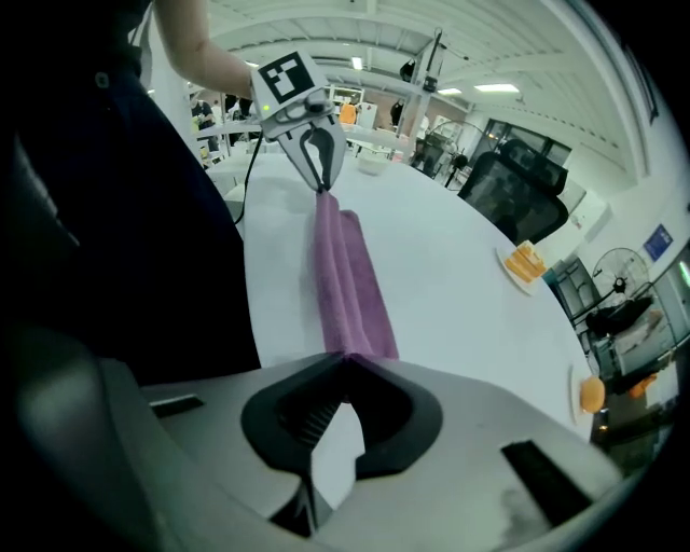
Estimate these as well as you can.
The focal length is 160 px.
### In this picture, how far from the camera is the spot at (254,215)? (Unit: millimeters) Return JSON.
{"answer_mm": 266}

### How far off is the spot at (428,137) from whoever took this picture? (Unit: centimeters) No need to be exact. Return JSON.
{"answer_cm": 225}

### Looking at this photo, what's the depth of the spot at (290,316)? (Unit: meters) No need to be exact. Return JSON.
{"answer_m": 0.17}

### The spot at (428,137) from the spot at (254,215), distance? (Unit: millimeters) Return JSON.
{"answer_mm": 3455}

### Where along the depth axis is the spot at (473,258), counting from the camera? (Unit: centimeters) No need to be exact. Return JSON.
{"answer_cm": 29}

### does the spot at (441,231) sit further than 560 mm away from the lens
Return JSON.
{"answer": false}

